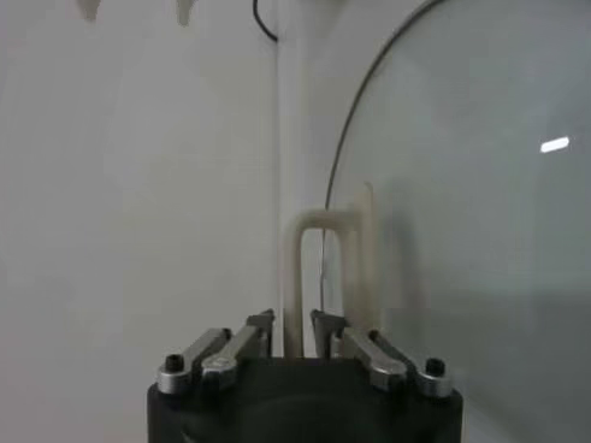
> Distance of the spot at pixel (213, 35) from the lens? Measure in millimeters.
Approximately 580 mm.
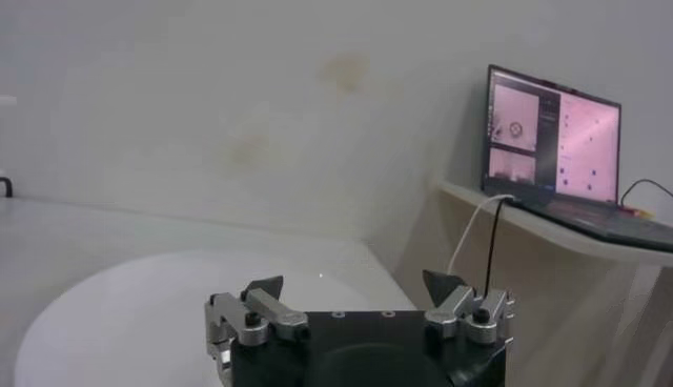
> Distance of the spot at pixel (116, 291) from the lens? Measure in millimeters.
Approximately 351 mm.
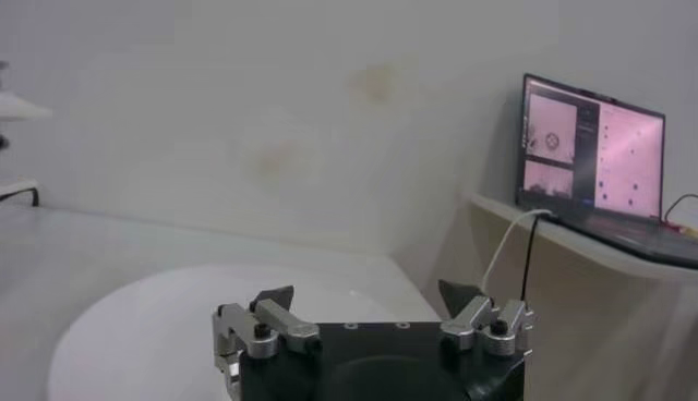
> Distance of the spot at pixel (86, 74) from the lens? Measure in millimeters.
Approximately 566 mm.
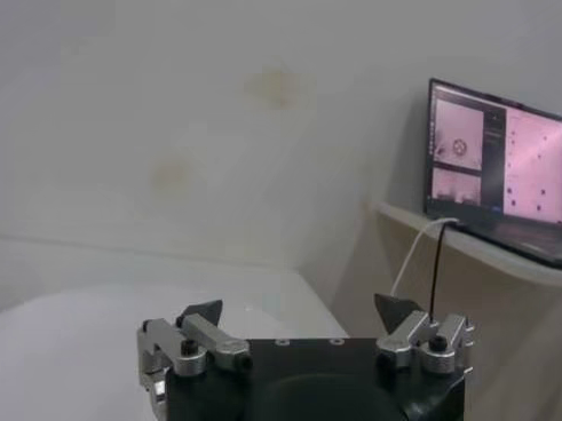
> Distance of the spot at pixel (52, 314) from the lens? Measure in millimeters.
Approximately 381 mm.
